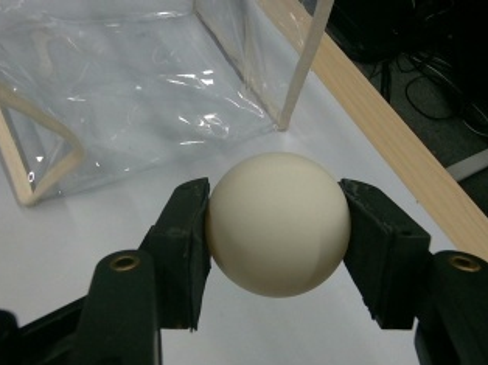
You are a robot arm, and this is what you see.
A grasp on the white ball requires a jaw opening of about 37 mm.
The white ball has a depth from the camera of 82 mm.
